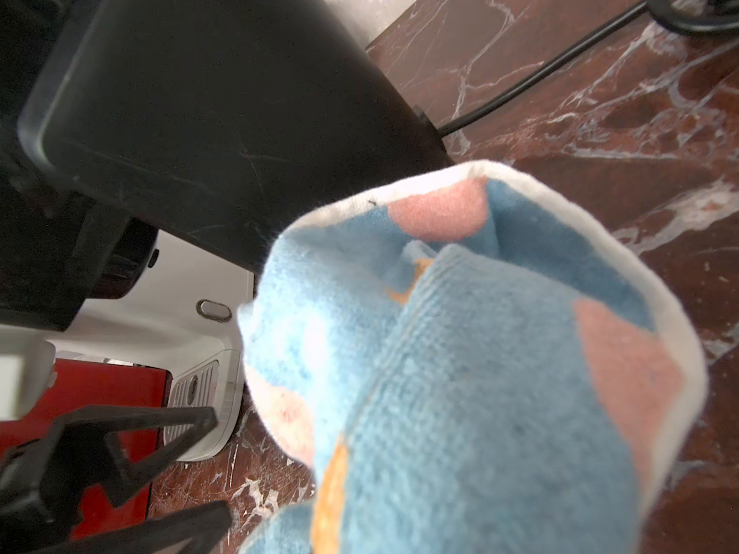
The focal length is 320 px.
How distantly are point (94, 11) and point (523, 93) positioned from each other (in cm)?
22.9

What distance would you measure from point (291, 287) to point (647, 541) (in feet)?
0.518

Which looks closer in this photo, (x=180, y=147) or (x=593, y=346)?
(x=593, y=346)

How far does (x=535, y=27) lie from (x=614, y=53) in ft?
0.231

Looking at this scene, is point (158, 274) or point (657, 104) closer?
point (657, 104)

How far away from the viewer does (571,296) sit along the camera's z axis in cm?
6.4

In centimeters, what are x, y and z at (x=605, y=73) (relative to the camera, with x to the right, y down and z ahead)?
(14.1, -11.3, 18.7)

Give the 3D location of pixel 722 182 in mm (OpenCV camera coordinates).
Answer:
(155, -38, 135)

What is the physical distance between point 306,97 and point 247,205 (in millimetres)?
44

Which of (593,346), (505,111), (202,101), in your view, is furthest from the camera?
(505,111)

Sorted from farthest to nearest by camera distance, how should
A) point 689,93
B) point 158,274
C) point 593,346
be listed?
point 158,274
point 689,93
point 593,346

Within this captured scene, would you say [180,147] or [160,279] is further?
[160,279]

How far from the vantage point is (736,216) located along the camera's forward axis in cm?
12.9

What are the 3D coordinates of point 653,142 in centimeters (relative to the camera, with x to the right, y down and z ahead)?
(14.5, -6.4, 15.9)

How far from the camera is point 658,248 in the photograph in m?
0.143

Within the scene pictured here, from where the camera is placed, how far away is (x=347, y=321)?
64 mm

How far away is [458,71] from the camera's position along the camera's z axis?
27.3cm

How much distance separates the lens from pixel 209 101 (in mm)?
107

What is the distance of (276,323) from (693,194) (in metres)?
0.186

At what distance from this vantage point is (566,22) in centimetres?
21.7

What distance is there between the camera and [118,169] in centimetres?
10.9

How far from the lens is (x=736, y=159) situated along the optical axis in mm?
135

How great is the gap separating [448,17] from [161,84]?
11.96 inches
